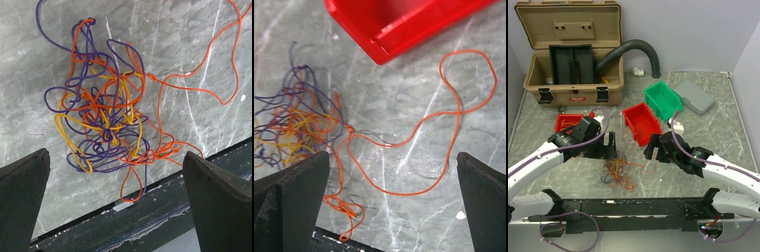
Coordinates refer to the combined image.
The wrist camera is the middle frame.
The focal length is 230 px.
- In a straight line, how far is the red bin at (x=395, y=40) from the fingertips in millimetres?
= 109
